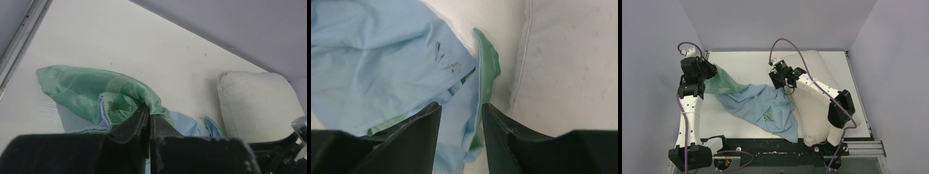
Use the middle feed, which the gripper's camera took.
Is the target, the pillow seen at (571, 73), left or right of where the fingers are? Right!
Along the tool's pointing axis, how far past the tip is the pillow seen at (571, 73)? Approximately 0.021 metres.
